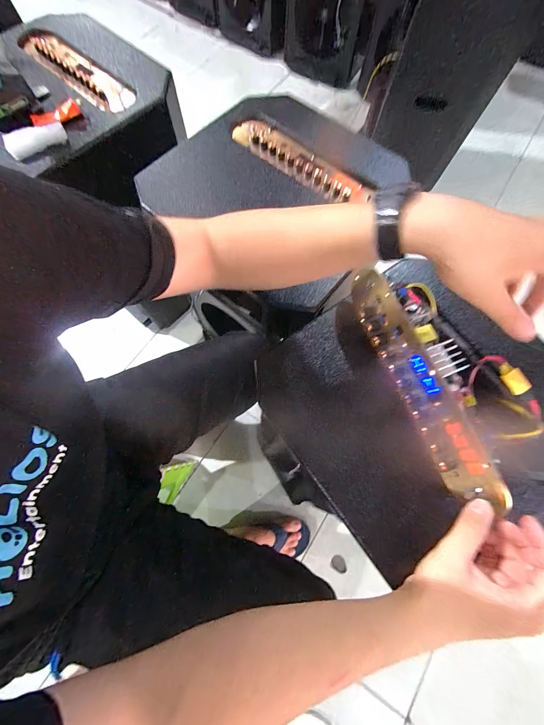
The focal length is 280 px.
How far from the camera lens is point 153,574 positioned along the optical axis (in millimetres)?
369

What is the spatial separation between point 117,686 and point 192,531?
0.216 metres

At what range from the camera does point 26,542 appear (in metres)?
0.245

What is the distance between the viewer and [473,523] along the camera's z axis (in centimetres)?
25.3

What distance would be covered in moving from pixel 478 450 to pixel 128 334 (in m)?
0.997

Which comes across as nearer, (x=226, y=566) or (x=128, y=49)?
(x=226, y=566)

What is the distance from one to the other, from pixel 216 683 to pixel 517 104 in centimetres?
237.4

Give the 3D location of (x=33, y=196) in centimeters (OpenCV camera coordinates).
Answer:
(-18.9, -13.2, 22.4)

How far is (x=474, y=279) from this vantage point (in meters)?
0.227

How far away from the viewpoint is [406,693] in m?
0.712

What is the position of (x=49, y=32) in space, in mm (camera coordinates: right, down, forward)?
(-419, -623, 533)

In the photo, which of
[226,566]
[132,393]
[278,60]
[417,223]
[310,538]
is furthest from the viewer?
[278,60]

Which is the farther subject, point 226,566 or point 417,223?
point 226,566

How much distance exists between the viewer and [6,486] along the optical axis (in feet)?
0.789

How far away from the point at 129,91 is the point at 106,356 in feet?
2.380

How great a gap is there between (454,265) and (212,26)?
1.990m

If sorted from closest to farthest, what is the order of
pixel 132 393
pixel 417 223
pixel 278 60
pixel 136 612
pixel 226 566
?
pixel 417 223 → pixel 136 612 → pixel 226 566 → pixel 132 393 → pixel 278 60

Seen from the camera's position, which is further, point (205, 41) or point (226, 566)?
point (205, 41)

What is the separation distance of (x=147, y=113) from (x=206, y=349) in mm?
426

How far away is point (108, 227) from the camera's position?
25.0 centimetres

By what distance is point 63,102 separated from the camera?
479 millimetres

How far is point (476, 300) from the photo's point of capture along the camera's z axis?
9.56 inches

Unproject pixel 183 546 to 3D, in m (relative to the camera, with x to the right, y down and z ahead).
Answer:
(-0.128, 0.268, 0.412)
